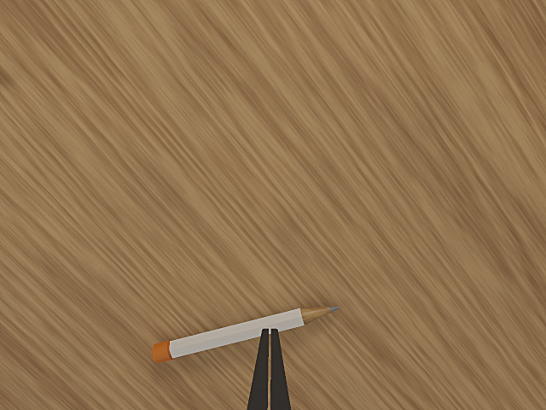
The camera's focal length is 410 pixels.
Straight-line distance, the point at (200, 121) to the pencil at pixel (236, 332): 101 mm.
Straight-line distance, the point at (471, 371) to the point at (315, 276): 98 mm.
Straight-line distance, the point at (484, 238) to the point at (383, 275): 50 mm.
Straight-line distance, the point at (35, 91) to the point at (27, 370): 141 mm.
